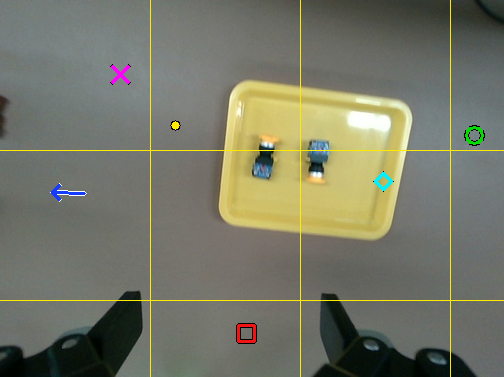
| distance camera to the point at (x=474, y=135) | 58.4 centimetres |
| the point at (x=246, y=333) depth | 64.6 centimetres |
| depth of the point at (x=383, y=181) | 59.4 centimetres |
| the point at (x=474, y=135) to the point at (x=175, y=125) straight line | 57.5 centimetres |
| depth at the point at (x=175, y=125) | 57.0 centimetres |
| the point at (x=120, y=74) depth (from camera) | 55.1 centimetres |
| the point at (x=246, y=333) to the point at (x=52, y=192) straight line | 48.6 centimetres |
